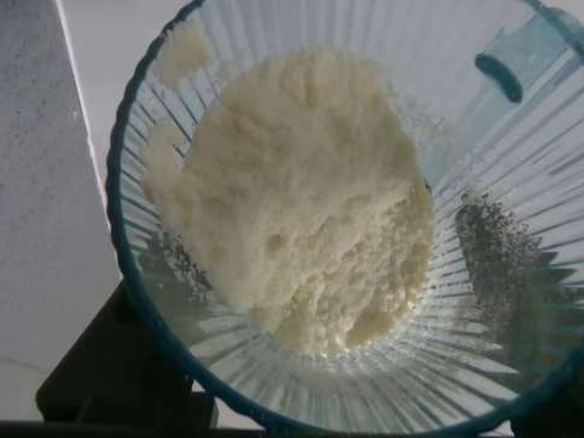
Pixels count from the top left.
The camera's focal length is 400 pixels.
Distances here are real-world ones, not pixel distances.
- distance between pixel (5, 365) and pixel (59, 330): 5.2 in.
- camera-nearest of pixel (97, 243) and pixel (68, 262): Pixel (68, 262).
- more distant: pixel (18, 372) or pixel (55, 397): Pixel (18, 372).
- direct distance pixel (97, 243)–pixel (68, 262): 3.3 in.
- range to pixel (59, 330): 21.0 in.
